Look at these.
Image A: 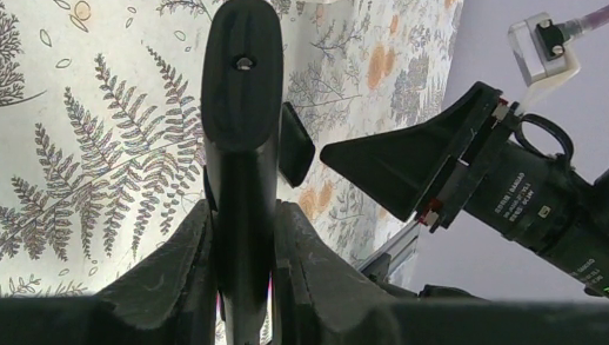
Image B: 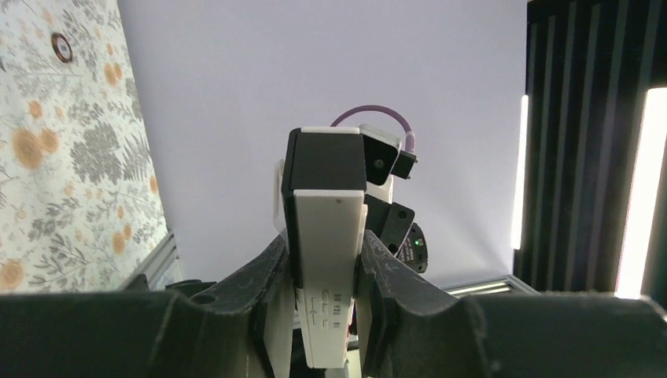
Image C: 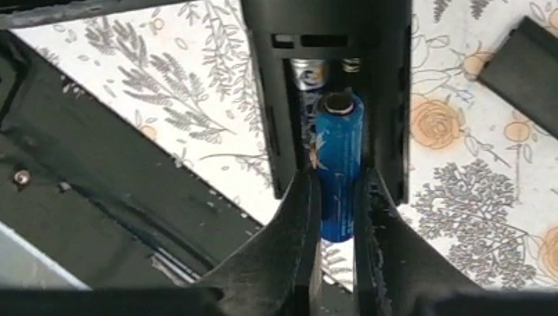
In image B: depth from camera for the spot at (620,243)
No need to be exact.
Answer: I'd say 79 in.
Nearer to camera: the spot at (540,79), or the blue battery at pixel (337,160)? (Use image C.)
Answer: The blue battery at pixel (337,160) is the nearer one.
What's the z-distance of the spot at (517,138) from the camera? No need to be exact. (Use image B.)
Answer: 36 in.
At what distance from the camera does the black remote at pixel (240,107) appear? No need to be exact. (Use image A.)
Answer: The black remote at pixel (240,107) sits about 3 in away.
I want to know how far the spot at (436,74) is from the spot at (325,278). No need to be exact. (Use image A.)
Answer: Around 28 in.
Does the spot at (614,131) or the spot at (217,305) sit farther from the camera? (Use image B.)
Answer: The spot at (614,131) is further.
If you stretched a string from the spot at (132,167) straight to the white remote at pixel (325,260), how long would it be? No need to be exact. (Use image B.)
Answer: Around 27 in.
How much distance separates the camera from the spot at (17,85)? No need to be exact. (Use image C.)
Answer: Maybe 15 in.
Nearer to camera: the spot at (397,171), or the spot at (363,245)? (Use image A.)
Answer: The spot at (397,171) is nearer the lens.
